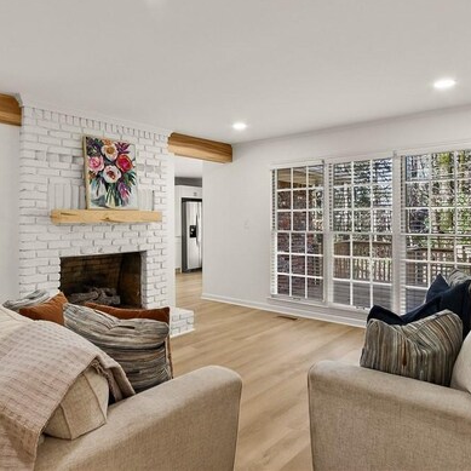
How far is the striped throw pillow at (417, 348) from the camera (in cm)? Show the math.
Opposite edges: (361, 348), (460, 348)
Real span ~ 36.8 cm
Span in pixels = 460 - 361 = 99 px
Focal length ~ 410 px
Distance from the camera = focal length * real span / span in pixels = 410 * 36.8 / 99 = 152.4 cm
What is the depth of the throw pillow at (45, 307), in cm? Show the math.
Opposite edges: (18, 310), (64, 310)
Real span ~ 20.4 cm
Span in pixels = 64 - 18 = 46 px
Distance from the camera = focal length * real span / span in pixels = 410 * 20.4 / 46 = 181.8 cm
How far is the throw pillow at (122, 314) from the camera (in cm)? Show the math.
Opposite edges: (85, 306), (170, 310)
Real span ~ 35.2 cm
Span in pixels = sqrt((170 - 85)**2 + (310 - 306)**2) = 85 px
Distance from the camera = focal length * real span / span in pixels = 410 * 35.2 / 85 = 169.8 cm
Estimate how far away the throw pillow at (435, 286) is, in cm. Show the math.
Opposite edges: (424, 300), (448, 284)
Real span ~ 18.6 cm
Span in pixels = sqrt((448 - 424)**2 + (300 - 284)**2) = 29 px
Distance from the camera = focal length * real span / span in pixels = 410 * 18.6 / 29 = 263.0 cm
